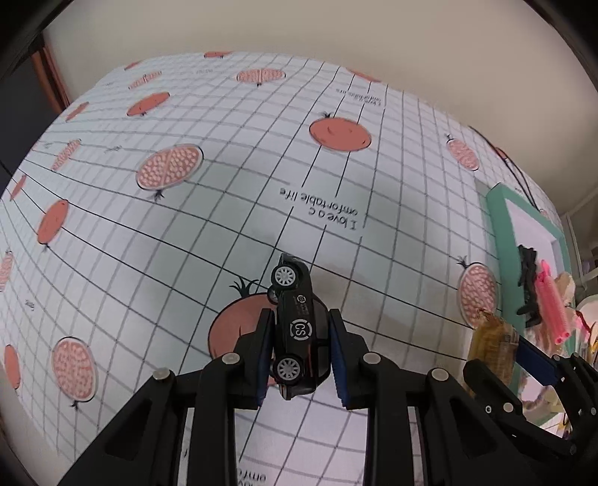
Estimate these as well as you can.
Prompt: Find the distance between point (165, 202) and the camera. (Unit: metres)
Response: That's 0.170m.

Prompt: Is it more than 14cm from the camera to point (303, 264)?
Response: no

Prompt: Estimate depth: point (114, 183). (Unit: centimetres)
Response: It's roughly 17.5cm from the lens.

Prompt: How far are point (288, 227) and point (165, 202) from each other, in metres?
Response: Just about 0.110m.

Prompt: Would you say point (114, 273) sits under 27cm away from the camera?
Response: yes

